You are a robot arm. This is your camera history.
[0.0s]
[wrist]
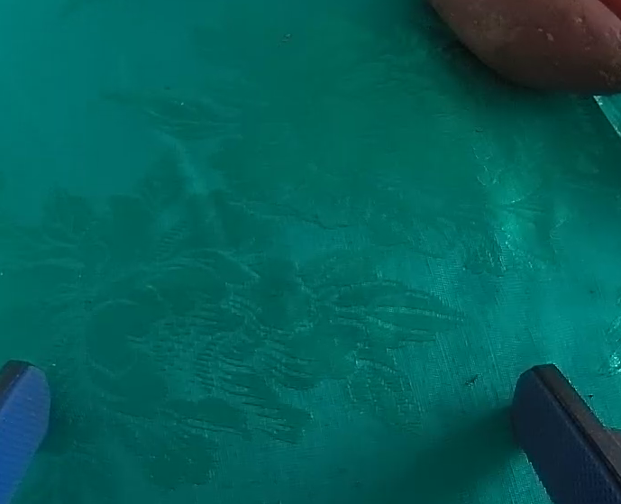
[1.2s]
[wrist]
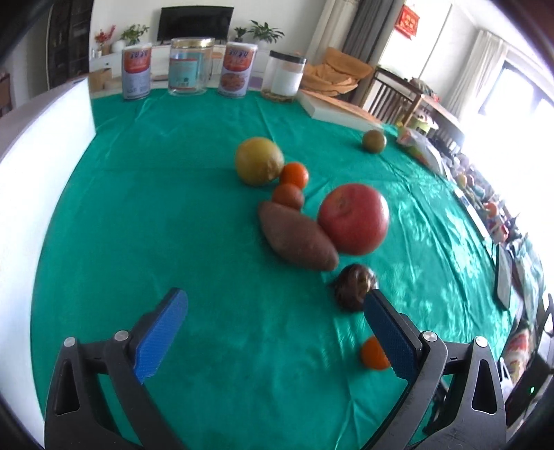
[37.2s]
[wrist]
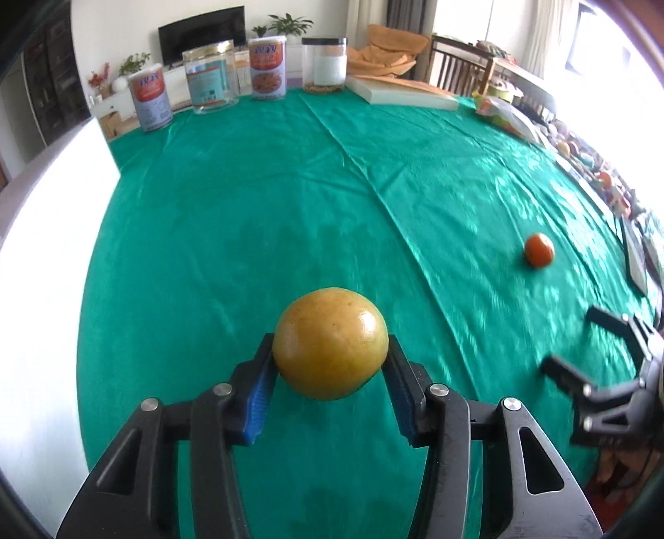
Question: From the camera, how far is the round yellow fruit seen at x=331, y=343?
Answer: 3.3 inches

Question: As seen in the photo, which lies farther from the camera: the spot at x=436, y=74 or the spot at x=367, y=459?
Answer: the spot at x=436, y=74

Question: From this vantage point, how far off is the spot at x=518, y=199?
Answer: 9.6 inches

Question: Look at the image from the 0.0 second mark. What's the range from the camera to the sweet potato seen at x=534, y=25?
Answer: 5.9 inches

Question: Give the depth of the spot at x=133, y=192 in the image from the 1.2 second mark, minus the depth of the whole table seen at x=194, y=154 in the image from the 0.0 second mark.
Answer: 1.3 inches

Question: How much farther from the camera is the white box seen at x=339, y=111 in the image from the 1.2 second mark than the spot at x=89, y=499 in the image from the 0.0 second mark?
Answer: 12.3 inches

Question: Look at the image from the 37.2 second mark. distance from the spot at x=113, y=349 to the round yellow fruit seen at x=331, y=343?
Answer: 6.4 inches

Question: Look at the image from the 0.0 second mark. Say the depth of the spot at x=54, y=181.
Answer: 5.7 inches

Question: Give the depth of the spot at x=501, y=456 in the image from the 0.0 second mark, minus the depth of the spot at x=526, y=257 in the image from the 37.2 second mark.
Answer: -3.1 inches

